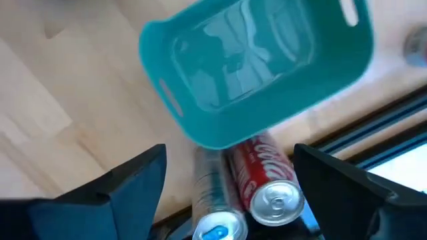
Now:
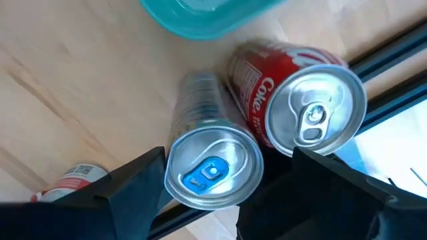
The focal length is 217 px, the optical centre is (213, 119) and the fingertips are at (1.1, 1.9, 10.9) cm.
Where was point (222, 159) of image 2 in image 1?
[225, 227]
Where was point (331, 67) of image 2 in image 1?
[287, 181]
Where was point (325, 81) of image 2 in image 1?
[283, 186]
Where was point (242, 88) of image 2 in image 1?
[239, 175]
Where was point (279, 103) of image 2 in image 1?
[258, 196]
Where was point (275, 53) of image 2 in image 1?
[258, 161]
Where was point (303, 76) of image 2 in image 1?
[271, 184]
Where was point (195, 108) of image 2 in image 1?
[211, 193]
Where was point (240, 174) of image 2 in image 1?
[234, 234]
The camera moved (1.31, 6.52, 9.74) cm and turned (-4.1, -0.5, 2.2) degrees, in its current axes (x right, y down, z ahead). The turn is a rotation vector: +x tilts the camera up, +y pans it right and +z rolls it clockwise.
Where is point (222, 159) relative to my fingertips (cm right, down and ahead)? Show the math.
Same point in image 1: (225, 227)
Lens distortion: small
Without the rotation = (225, 227) rotated by (4.1, 0.5, -2.2) degrees = (230, 208)
Disparity in y = 208 - 159 = 49 px
Pixels from centre = 208 - 119 = 89 px
Depth = (focal length * move down - pixels from centre * move ahead) / disparity = (217 * 6.52 - 89 * 9.74) / 49 = (1414.84 - 866.86) / 49 = 547.98 / 49 = 11.2 cm
Right of the camera = (x - centre x) * depth / focal length = (222 - 213) * 11.2 / 217 = 0.5 cm
Down from the camera = (y - centre y) * depth / focal length = (159 - 119) * 11.2 / 217 = 2.1 cm
Offset = (right, down, depth) - fingertips = (0.5, 2.1, 11.2) - (1.1, 1.9, 10.9) = (-0.6, 0.2, 0.3) cm
Would the fingertips close on that exact spot? yes
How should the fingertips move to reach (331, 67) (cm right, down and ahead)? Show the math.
Same point in image 1: (287, 181)
Lens distortion: small
Without the rotation = (287, 181) rotated by (4.1, 0.5, -2.2) degrees = (290, 162)
Disparity in y = 162 - 67 = 95 px
Pixels from centre = 162 - 119 = 43 px
Depth = (focal length * move down - pixels from centre * move ahead) / disparity = (217 * 6.52 - 43 * 9.74) / 95 = (1414.84 - 418.82) / 95 = 996.02 / 95 = 10.5 cm
Right of the camera = (x - centre x) * depth / focal length = (331 - 213) * 10.5 / 217 = 5.7 cm
Down from the camera = (y - centre y) * depth / focal length = (67 - 119) * 10.5 / 217 = -2.5 cm
Offset = (right, down, depth) - fingertips = (5.7, -2.5, 10.5) - (1.1, 1.9, 10.9) = (4.6, -4.4, -0.4) cm
Would the fingertips close on that exact spot? no
